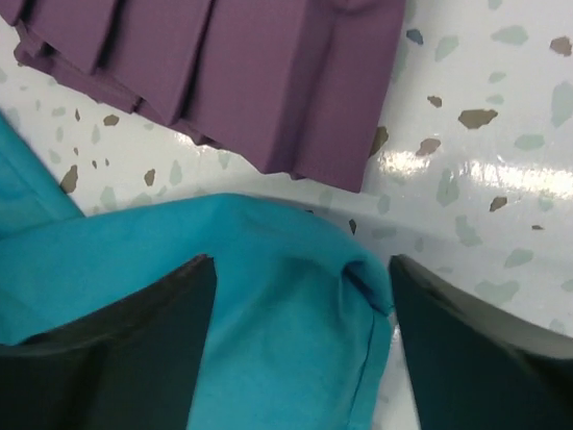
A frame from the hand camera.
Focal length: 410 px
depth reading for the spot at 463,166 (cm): 22.0
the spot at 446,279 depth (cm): 22.8
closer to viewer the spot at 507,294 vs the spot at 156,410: spot at 156,410
